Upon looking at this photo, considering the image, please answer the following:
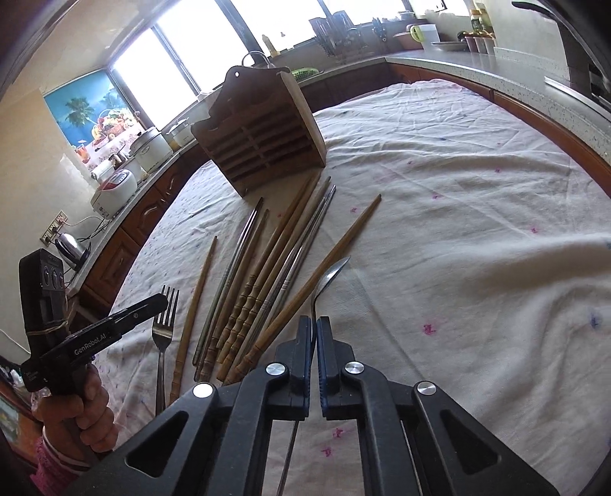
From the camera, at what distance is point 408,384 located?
0.10 metres

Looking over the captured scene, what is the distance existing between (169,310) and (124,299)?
8.21 inches

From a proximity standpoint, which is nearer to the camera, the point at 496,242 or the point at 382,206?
the point at 496,242

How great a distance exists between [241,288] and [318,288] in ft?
0.26

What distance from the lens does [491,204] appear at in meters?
0.14

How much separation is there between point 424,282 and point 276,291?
0.11m

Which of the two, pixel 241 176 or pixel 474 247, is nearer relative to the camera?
pixel 474 247

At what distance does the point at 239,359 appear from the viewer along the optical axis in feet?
0.50

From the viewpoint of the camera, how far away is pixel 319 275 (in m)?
0.17

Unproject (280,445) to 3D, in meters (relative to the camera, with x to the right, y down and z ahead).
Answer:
(-0.017, 0.105, 0.103)

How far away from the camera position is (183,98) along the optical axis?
63.06 inches

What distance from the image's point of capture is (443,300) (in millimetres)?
120

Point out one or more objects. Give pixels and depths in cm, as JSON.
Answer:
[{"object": "spoon", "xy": [333, 271], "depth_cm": 17.0}, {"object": "fork", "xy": [164, 330], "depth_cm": 19.8}]

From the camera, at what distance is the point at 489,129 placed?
0.20 metres

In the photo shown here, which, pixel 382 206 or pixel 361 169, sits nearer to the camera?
pixel 382 206

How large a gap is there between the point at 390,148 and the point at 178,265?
31.5 centimetres

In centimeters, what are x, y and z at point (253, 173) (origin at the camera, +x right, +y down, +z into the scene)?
(-7.8, -11.9, 29.8)

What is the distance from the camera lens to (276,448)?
102 mm
